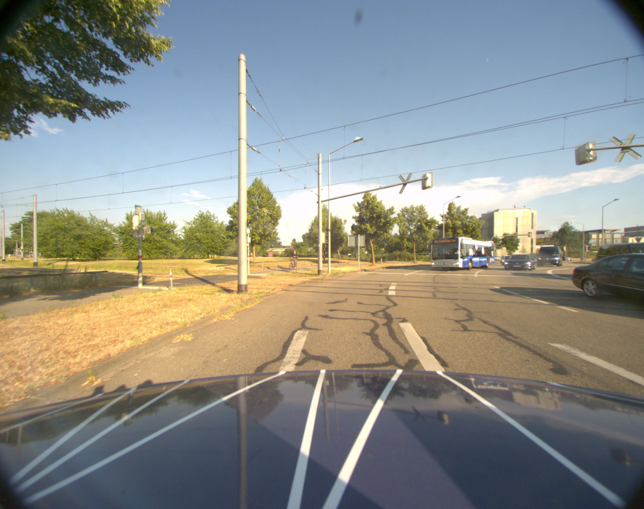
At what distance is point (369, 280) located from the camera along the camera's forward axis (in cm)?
1404

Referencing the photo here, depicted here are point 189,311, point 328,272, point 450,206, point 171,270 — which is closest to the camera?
point 189,311

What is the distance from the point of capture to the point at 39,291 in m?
8.96

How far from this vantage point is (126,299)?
839 cm

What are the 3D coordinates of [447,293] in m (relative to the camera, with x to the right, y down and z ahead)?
(5.12, 1.52, 9.35)

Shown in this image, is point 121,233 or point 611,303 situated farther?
point 121,233

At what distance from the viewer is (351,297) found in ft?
28.8

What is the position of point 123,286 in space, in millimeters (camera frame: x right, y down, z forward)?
(-10472, 1560, 11826)

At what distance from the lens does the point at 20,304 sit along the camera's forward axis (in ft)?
25.0

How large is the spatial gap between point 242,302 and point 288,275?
10.2 m

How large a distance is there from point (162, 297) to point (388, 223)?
22.5m

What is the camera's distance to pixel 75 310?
6.73m

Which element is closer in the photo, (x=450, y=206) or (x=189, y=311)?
(x=189, y=311)

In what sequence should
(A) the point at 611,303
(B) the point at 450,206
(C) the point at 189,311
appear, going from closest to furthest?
(C) the point at 189,311 → (A) the point at 611,303 → (B) the point at 450,206

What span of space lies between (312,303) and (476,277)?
13.0 m

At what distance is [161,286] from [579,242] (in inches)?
3515

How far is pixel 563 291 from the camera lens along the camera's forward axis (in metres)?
9.58

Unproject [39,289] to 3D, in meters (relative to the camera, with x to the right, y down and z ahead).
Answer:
(-11.32, 1.30, 9.03)

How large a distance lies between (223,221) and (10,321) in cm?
4642

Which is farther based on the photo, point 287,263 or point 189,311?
point 287,263

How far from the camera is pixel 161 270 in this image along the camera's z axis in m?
23.8

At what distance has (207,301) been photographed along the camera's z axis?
755 cm

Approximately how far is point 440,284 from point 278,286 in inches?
343
